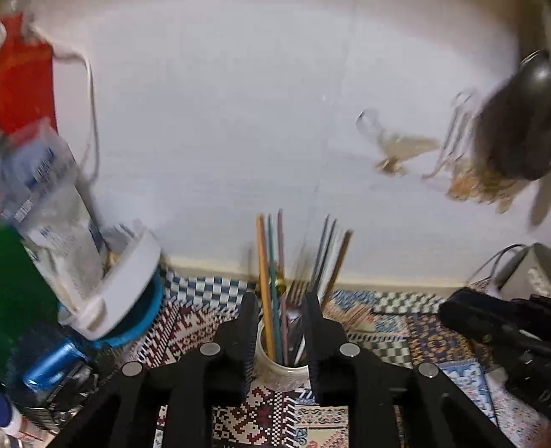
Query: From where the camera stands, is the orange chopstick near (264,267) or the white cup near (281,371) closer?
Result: Pretty sure it's the white cup.
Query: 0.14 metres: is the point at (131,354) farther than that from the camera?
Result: yes
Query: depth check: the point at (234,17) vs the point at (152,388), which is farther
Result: The more distant is the point at (234,17).
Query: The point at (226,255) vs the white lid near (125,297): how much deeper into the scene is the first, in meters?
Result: About 0.183 metres.
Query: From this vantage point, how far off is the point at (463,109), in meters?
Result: The point at (463,109) sits about 0.269 metres away.
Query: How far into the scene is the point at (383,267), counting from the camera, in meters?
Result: It's roughly 0.445 metres from the lens.
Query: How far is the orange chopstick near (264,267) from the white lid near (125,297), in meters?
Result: Close to 0.168 metres.
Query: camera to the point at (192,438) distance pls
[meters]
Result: Looks like 0.043 metres.
